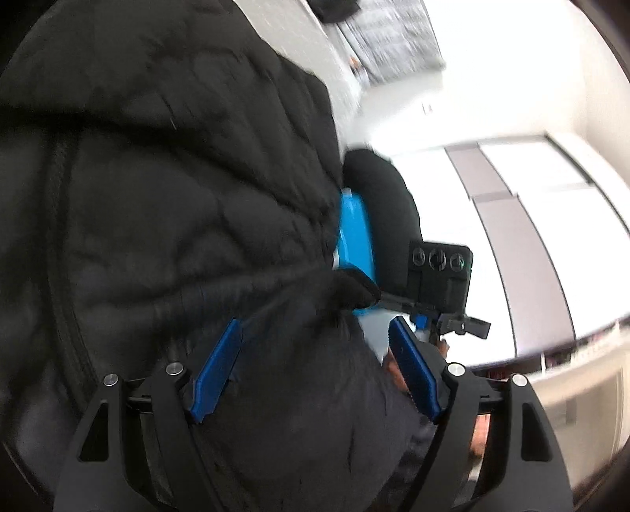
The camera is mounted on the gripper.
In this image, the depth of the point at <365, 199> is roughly 53 centimetres.
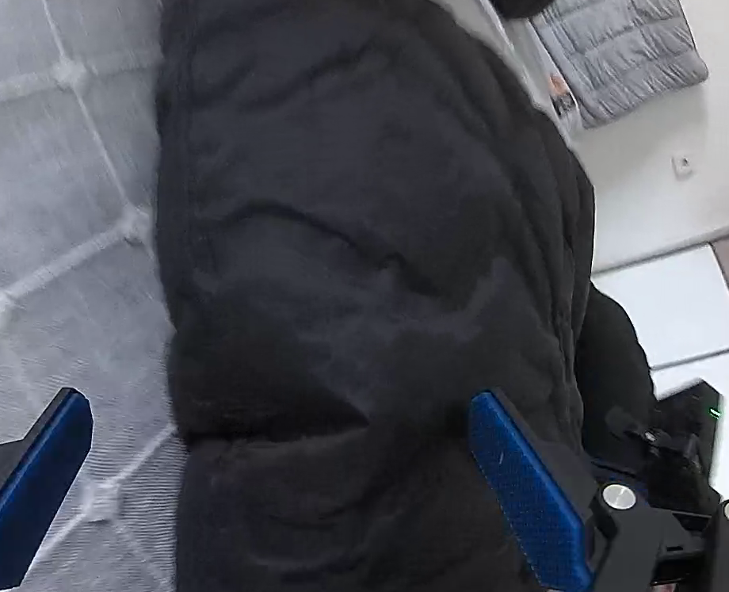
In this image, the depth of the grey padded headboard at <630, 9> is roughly 138 centimetres.
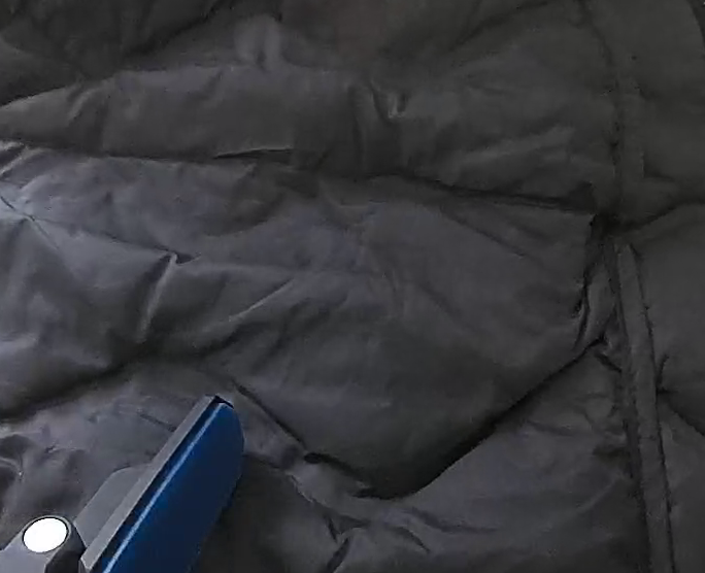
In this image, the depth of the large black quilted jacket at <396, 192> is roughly 16 centimetres.
